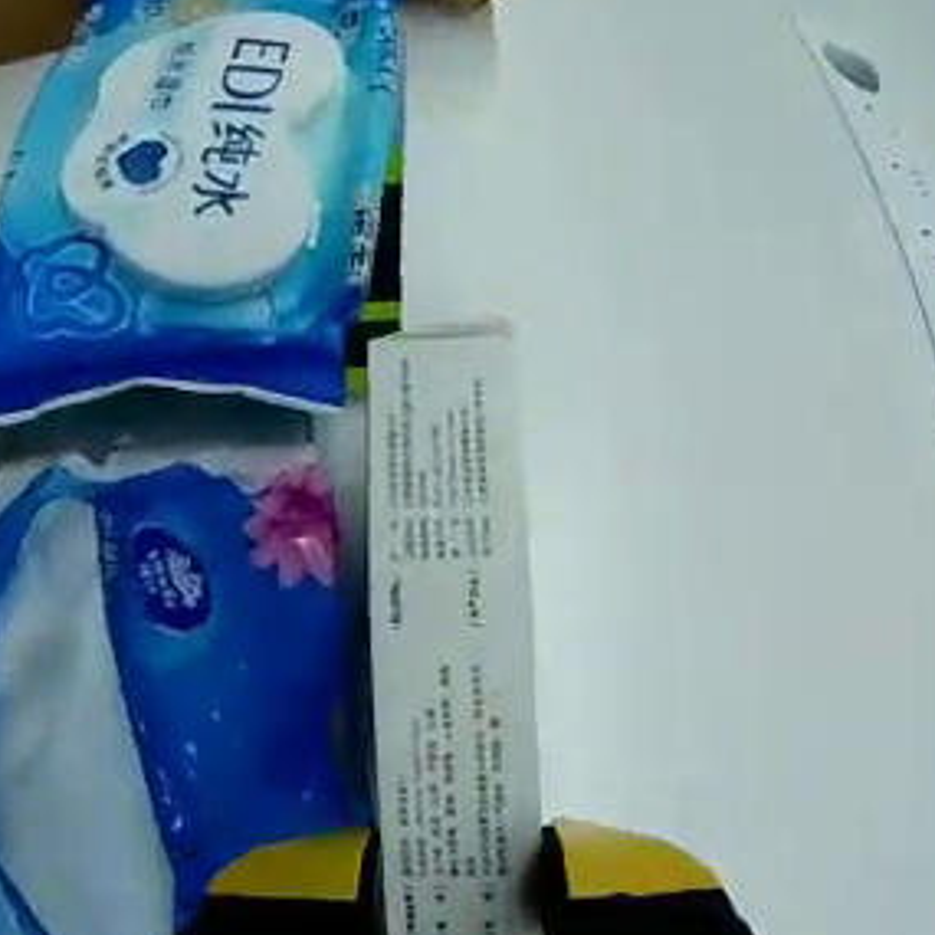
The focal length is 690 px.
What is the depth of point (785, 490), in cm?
20.7
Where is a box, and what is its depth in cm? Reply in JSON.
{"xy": [454, 726], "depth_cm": 12.1}
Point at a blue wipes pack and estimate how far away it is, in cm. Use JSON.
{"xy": [185, 218], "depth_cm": 15.4}
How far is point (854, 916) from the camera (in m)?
0.178
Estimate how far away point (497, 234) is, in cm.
21.2
